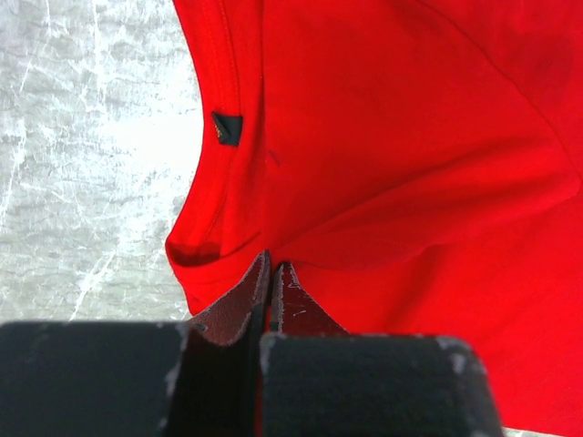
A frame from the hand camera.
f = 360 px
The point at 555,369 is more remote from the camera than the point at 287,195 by 0.08 metres.
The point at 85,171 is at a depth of 0.21 metres.
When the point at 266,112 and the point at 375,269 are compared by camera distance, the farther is the point at 375,269.
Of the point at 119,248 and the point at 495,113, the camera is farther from the point at 119,248.
